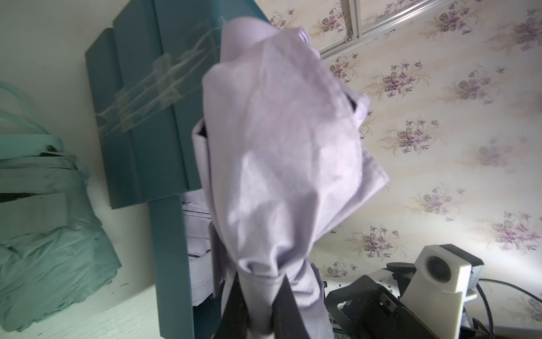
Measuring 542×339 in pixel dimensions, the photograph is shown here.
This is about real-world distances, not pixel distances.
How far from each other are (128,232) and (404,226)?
853 mm

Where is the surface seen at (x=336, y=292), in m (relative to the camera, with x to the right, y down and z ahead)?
(0.086, 0.146, 0.237)

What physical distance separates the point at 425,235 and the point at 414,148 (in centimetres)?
29.9

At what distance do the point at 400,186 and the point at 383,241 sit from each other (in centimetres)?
21.1

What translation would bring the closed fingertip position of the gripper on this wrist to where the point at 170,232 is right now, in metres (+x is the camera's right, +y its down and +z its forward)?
(-0.104, 0.015, 0.108)

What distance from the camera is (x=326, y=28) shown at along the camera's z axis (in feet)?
2.41

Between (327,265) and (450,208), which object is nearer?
(450,208)

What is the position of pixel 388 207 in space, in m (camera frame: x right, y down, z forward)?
(0.471, 0.146, 0.741)

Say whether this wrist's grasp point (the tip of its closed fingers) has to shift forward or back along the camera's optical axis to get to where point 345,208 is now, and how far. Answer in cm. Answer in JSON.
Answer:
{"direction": "back", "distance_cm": 2.9}

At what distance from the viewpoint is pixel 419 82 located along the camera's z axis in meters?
0.71

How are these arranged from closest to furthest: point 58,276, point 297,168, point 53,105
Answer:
1. point 297,168
2. point 58,276
3. point 53,105

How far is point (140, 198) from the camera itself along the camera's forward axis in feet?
0.72

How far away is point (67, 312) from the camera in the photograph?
0.677 feet

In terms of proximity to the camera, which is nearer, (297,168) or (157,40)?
(297,168)

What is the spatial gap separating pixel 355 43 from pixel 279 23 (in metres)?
0.34

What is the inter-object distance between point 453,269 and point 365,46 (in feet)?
2.80

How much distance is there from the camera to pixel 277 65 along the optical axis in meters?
0.06

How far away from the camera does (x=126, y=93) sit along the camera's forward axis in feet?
0.73

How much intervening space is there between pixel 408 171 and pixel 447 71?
1.153ft

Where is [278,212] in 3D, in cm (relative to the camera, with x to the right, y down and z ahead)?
(0.4, 1.4, 6.2)

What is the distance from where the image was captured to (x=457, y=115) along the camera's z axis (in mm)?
663

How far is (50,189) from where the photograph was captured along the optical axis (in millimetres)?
182

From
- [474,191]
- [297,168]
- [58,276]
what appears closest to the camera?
[297,168]

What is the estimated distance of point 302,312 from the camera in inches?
3.51

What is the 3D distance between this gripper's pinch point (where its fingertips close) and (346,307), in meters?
0.20

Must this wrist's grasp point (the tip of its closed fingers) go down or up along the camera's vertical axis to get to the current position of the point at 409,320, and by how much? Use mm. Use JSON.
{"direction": "down", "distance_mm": 104}

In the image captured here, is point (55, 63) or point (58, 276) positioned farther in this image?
point (55, 63)
